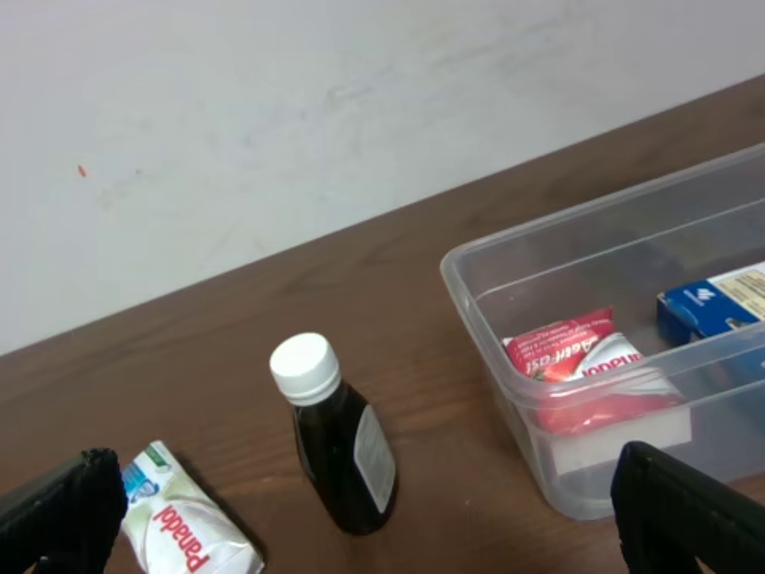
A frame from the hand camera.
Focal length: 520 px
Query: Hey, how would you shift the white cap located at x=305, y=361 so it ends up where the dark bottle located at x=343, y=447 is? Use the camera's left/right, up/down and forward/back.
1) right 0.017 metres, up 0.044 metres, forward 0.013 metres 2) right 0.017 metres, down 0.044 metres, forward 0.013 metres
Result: 2
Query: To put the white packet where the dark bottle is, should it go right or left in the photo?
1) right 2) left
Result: 1
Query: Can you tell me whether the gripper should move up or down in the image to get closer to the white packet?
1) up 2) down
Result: 2
